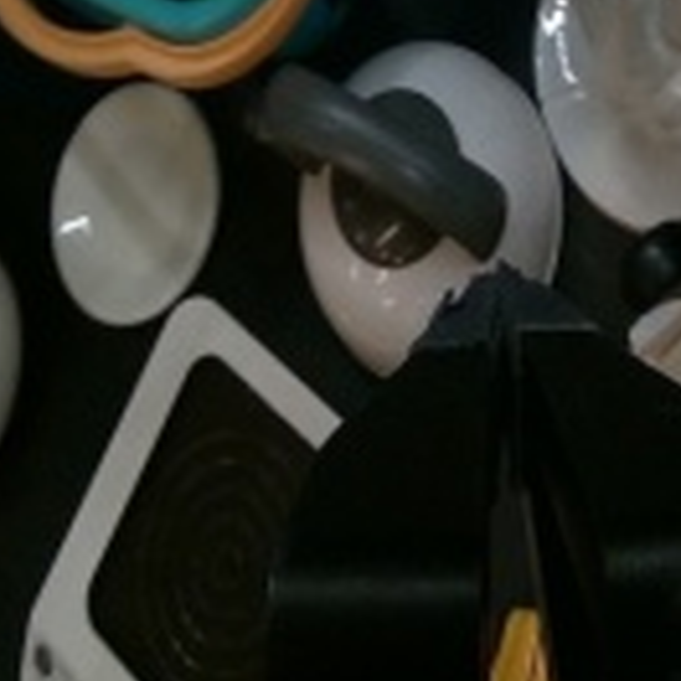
sensor-to-surface at <662, 518> distance (m)	0.075
depth at the surface at <286, 85> (m)	0.296
the surface at <43, 157> observed depth (m)	0.458
the surface at <673, 116> / the kettle at <441, 162> distance (m)	0.092
the kettle at <441, 162> distance from viewpoint (m)	0.283
closer: the surface at <291, 621> or the surface at <38, 312>	surface at <291, 621>
the surface at <260, 74> z-depth (m)	0.309
d(the surface at <38, 312>, the surface at <291, 621>) (m)	0.405
